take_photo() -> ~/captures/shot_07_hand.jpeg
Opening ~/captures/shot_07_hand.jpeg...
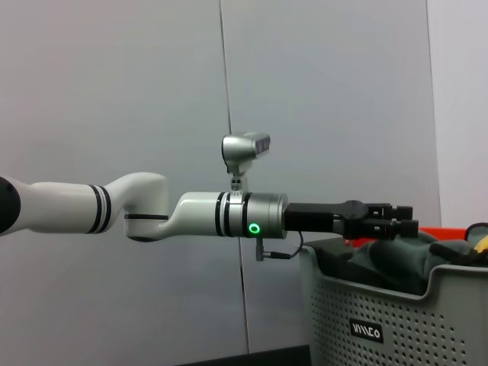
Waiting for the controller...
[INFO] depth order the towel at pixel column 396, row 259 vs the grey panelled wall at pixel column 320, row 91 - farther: The grey panelled wall.
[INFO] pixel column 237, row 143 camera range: 21.5 inches.
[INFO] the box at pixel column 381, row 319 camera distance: 21.0 inches.
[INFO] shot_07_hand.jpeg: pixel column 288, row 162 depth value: 31.1 inches.
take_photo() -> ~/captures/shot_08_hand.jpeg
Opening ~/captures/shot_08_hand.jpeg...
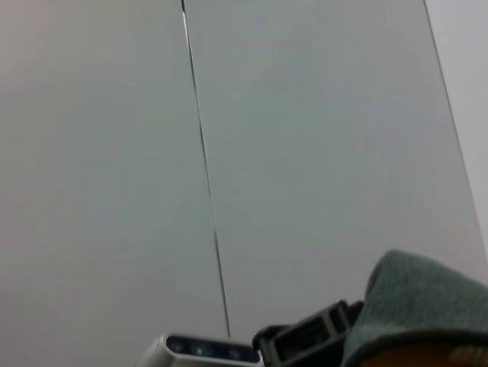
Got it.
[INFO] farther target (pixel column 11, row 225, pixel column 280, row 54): Pixel column 280, row 54.
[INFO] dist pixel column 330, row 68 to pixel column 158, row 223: 13.9 inches.
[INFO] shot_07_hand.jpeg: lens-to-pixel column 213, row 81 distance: 29.7 inches.
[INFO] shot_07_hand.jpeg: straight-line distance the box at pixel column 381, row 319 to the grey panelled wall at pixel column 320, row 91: 16.6 inches.
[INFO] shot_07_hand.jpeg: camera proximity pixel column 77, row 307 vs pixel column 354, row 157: Pixel column 77, row 307.
